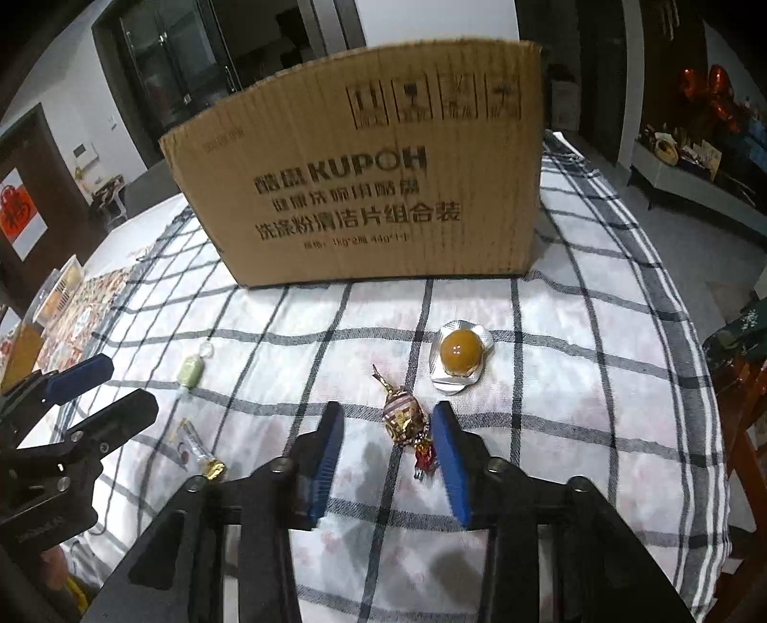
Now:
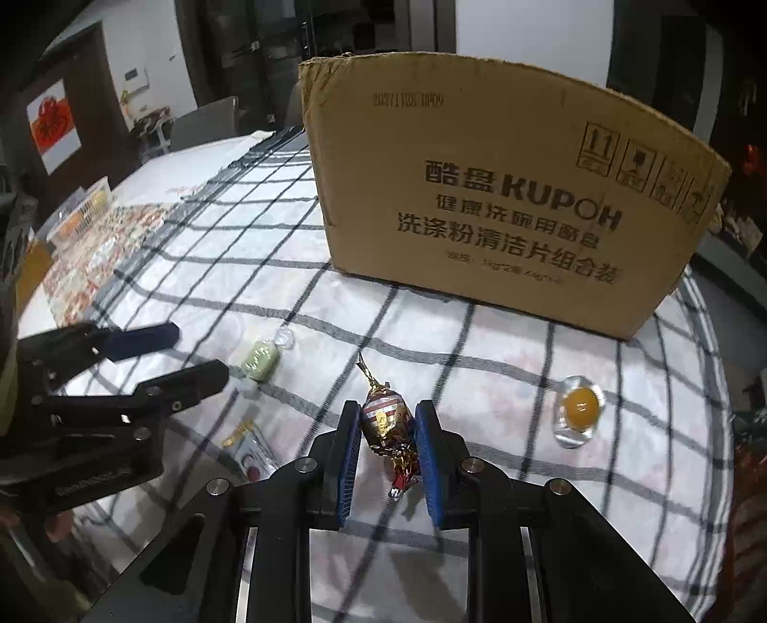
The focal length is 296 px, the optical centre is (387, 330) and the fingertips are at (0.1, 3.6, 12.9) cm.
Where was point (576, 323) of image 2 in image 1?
[452, 272]
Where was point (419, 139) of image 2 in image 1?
[241, 165]
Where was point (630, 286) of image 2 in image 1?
[481, 215]
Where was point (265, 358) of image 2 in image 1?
[191, 368]
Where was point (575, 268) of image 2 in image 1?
[412, 217]
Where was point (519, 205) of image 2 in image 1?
[331, 184]
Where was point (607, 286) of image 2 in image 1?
[456, 223]
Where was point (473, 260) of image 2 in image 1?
[324, 244]
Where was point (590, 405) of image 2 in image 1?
[467, 346]
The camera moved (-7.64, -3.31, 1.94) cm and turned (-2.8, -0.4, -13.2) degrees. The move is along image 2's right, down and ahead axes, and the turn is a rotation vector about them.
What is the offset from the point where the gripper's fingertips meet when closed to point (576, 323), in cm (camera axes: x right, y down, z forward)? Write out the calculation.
In image 1: (452, 272)
Lens distortion: too large to triangulate
Depth ≈ 17.6 cm
Right of the camera ≈ 13.2 cm
Down from the camera ≈ -0.5 cm
From the fingertips = (right, down, depth) − fingertips = (13.2, -0.5, 17.6) − (0.1, 3.6, 12.9) = (13.1, -4.1, 4.7) cm
Would the fingertips close on that exact spot? no
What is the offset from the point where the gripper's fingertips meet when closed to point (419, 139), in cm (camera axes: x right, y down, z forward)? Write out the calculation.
In image 1: (241, 165)
Lens distortion: too large to triangulate
Depth ≈ 11.8 cm
Right of the camera ≈ 1.5 cm
Down from the camera ≈ -9.0 cm
From the fingertips = (right, down, depth) − fingertips = (1.5, -9.0, 11.8) − (0.1, 3.6, 12.9) = (1.4, -12.6, -1.1) cm
Would the fingertips close on that exact spot? no
